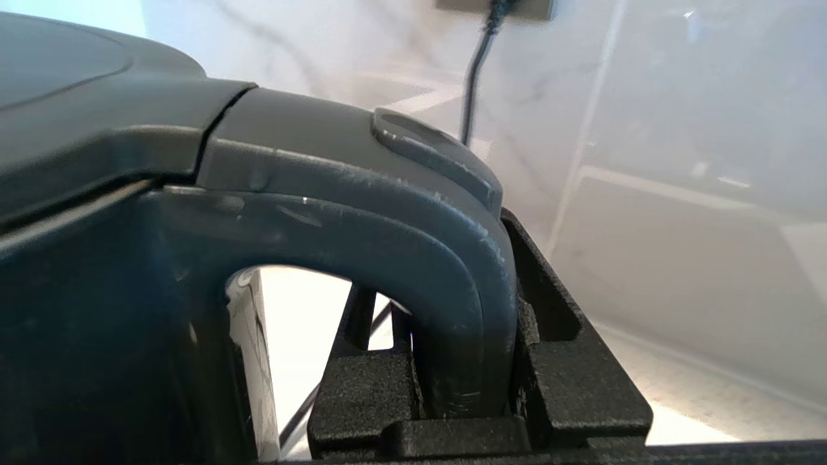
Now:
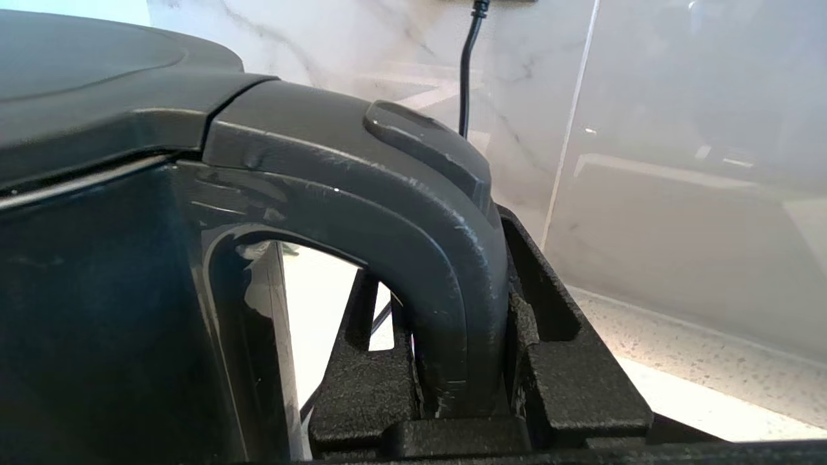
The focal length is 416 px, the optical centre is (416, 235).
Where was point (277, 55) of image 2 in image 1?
[273, 58]
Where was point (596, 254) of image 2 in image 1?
[599, 282]
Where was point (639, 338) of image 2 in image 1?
[640, 371]
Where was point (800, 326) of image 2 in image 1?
[808, 369]
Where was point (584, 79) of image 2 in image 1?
[598, 103]
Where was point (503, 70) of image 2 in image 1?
[513, 87]
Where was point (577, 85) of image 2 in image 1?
[591, 109]
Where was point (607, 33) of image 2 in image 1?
[625, 56]
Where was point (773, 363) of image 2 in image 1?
[777, 404]
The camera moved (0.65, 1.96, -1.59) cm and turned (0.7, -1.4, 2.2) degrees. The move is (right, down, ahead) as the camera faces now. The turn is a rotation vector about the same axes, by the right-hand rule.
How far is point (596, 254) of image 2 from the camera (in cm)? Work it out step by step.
In image 1: (599, 282)
Lens distortion: small
With the camera's turn undone = (599, 282) rotated by (-0.7, 1.4, -2.2) degrees = (613, 280)
Parallax in y = 280 - 254 = 26 px
Pixels from centre = 280 - 235 = 45 px
Depth = (focal length * move down - pixels from centre * move ahead) / parallax = (416 * 1.96 - 45 * (-1.59)) / 26 = (815.36 - (-71.55)) / 26 = 886.91 / 26 = 34.1 cm
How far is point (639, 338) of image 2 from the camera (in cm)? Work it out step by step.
In image 1: (640, 371)
Lens distortion: small
With the camera's turn undone = (640, 371) rotated by (-0.7, 1.4, -2.2) degrees = (659, 370)
Parallax in y = 370 - 338 = 32 px
Pixels from centre = 370 - 235 = 135 px
Depth = (focal length * move down - pixels from centre * move ahead) / parallax = (416 * 1.96 - 135 * (-1.59)) / 32 = (815.36 - (-214.65)) / 32 = 1030.01 / 32 = 32.2 cm
